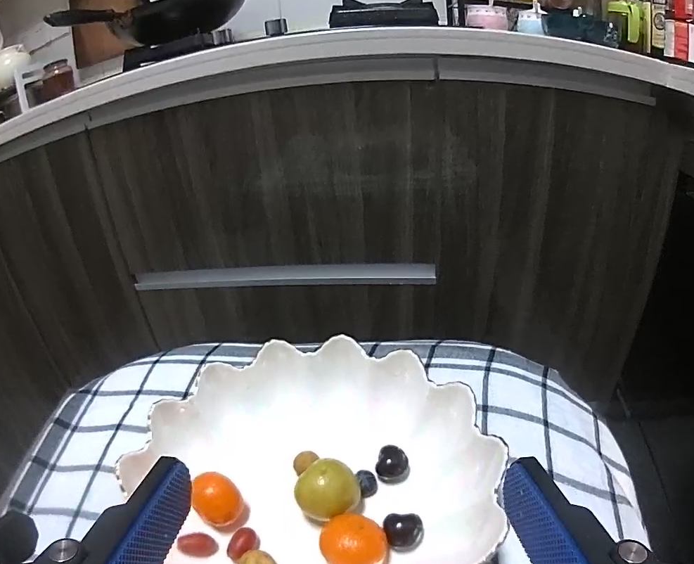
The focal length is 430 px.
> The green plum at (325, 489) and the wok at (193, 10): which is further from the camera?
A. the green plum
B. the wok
B
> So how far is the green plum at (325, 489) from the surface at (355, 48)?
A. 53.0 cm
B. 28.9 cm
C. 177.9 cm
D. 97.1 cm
A
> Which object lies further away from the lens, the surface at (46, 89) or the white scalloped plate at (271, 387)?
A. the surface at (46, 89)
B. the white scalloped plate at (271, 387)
A
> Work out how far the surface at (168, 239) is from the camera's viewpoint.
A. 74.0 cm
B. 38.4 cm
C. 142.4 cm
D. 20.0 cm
A
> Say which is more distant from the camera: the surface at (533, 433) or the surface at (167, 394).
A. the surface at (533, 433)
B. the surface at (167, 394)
B
